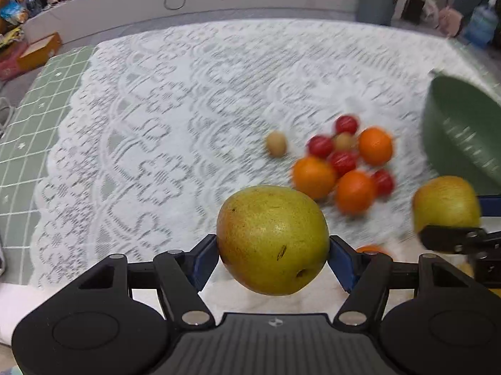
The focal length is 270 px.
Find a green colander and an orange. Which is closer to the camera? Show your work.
Green colander: at (471, 140), depth ~ 34.8 cm
Orange: at (314, 178), depth ~ 24.9 cm
Depths: 24.9 < 34.8
Closer: orange
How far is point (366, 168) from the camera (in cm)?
30.3
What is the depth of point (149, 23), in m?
1.335
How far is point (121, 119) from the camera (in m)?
0.321
